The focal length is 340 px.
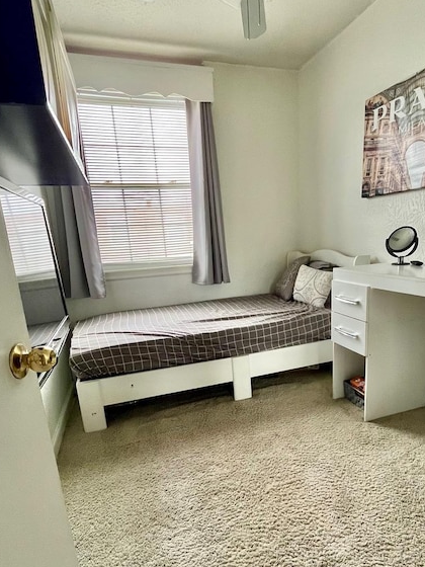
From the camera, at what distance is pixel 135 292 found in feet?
10.4

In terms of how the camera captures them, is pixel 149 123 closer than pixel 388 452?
No

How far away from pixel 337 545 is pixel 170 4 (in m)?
3.04

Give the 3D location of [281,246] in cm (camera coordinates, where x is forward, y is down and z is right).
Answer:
(344, -34, 72)

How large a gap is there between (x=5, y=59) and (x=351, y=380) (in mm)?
2184

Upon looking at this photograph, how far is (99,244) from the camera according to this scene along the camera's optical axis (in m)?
3.09

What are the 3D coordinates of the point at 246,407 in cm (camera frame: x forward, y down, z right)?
(218, 84, 23)

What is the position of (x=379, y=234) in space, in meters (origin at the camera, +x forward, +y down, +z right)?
(2.38, -0.34, 1.21)

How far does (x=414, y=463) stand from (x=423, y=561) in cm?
54

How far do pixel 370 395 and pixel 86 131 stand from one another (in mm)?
2882

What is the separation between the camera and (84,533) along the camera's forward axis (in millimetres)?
1319

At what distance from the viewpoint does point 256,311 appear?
2674mm

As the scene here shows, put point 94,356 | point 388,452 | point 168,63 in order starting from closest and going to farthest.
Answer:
1. point 388,452
2. point 94,356
3. point 168,63

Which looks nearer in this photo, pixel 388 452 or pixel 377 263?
pixel 388 452

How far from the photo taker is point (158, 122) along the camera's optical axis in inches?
124

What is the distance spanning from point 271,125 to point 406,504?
3.15 meters

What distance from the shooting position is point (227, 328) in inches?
89.9

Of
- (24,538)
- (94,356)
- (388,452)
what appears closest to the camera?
(24,538)

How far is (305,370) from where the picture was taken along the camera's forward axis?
2710mm

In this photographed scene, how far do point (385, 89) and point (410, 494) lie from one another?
2.36m

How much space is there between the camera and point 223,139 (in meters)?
3.24

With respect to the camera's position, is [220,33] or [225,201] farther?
[225,201]

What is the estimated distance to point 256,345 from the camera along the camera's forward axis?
2.29 m
